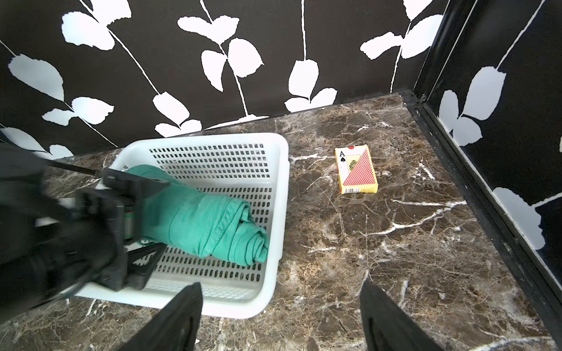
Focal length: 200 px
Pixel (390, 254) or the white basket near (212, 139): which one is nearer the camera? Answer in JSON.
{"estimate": "pixel (390, 254)"}
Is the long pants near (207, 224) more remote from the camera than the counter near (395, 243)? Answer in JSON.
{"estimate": false}
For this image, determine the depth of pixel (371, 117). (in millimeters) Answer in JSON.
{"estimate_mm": 470}
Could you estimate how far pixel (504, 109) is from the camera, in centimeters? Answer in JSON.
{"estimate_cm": 34.2}
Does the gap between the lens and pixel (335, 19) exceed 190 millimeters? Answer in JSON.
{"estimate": true}
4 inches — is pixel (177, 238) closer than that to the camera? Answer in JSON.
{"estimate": false}
